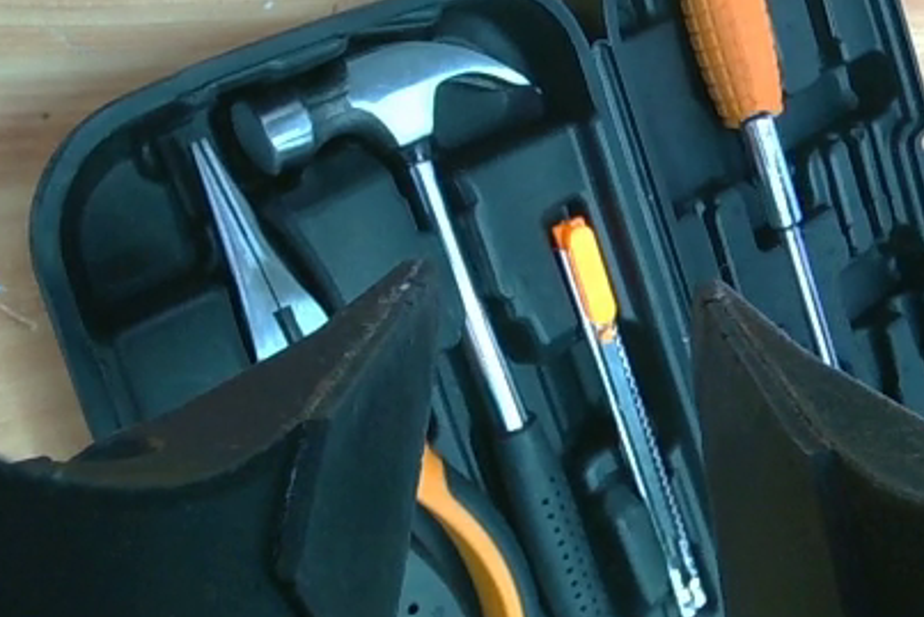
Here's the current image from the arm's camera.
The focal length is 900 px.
With col = int(2 * x / width), which index would the case at [615, 141] get, column 0 or column 1?

column 1

To push the case at [615, 141] off the nearer of the photo's left and right edges, which side of it do I poke, right or left?

left

